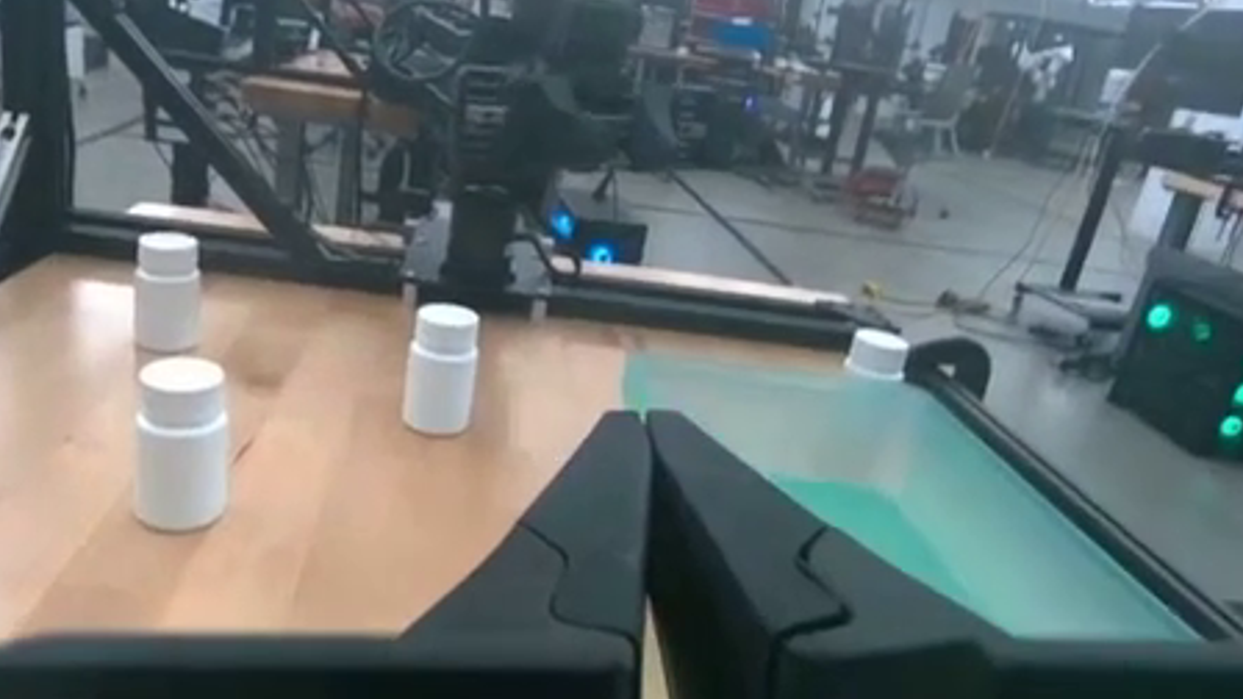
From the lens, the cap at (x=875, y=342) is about 57 centimeters away.
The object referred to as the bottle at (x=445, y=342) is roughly 7 centimeters long.
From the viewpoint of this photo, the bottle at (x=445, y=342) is 50 centimeters away.
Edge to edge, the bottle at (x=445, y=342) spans 4 centimeters.
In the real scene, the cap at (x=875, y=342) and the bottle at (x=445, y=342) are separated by 27 centimeters, point to point.
